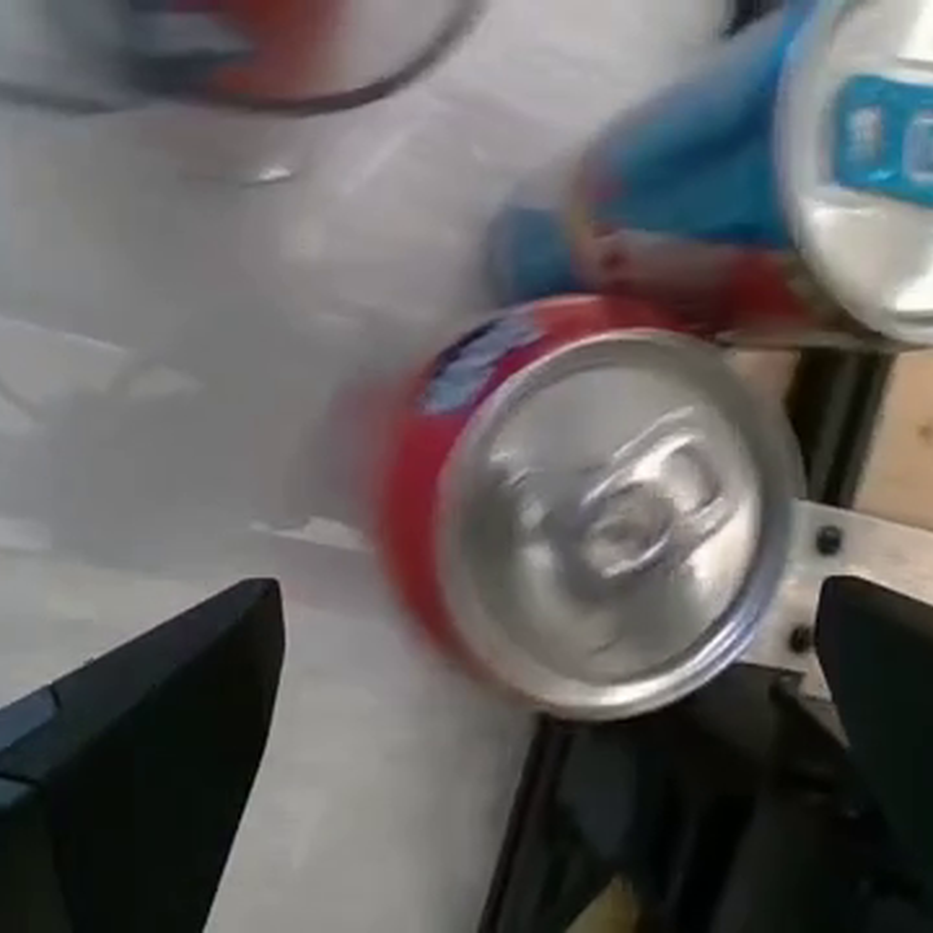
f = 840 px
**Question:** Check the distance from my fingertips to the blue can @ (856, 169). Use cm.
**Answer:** Around 7.3 centimetres to the blue can @ (856, 169).

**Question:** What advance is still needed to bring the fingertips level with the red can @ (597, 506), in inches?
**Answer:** Still 0.8 inches.

